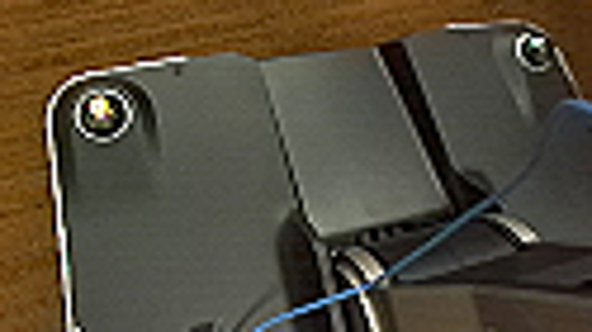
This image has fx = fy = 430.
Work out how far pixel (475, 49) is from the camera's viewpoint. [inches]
22.6 inches
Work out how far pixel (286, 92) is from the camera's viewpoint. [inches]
20.6 inches
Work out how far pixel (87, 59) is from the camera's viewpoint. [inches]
27.8 inches
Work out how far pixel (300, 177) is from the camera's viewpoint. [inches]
19.3 inches
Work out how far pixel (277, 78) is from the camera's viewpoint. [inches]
20.8 inches
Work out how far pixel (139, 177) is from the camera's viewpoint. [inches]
16.8 inches
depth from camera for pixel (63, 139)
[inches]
16.4 inches
